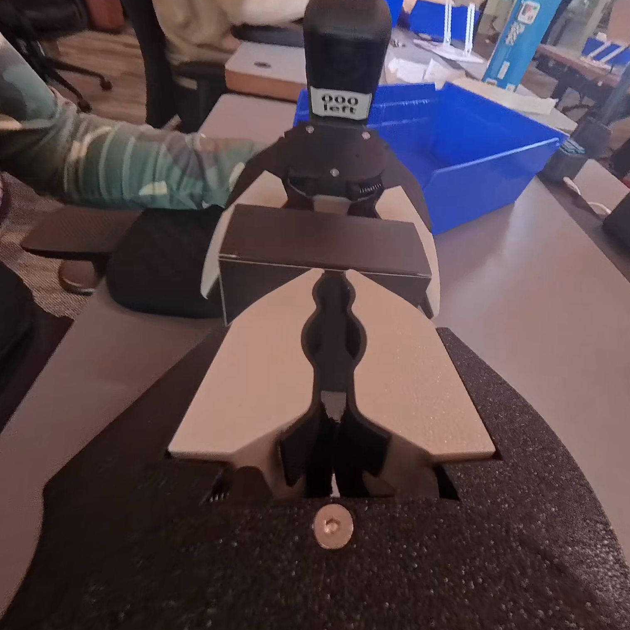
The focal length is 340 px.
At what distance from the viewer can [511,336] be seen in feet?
0.993

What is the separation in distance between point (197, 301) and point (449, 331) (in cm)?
22.2

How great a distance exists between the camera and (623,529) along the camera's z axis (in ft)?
0.684

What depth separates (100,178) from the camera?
1.043 ft

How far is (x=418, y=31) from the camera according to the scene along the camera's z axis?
125.7 centimetres

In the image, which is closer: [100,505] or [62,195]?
[100,505]

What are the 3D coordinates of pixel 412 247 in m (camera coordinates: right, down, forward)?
(0.050, -0.035, 0.166)

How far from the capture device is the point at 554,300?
0.342 meters

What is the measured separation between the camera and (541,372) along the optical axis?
0.280 meters

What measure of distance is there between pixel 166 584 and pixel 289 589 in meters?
0.016

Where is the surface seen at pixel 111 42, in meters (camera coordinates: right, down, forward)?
(-1.848, -2.501, 3.048)

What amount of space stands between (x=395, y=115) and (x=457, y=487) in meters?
0.544

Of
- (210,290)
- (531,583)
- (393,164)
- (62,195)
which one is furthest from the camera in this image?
(62,195)

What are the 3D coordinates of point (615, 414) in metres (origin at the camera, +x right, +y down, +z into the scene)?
(0.244, 0.080, 0.260)

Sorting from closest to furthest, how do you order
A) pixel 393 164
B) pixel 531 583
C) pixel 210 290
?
pixel 531 583 → pixel 210 290 → pixel 393 164

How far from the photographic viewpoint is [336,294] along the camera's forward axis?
0.149m

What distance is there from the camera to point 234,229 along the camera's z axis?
160 millimetres

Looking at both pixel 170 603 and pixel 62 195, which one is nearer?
pixel 170 603

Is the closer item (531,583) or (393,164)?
(531,583)

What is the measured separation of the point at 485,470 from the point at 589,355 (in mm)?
327

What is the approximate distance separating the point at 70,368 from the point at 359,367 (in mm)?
238

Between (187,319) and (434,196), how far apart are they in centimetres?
24.9

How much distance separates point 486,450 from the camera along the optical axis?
2.54 inches
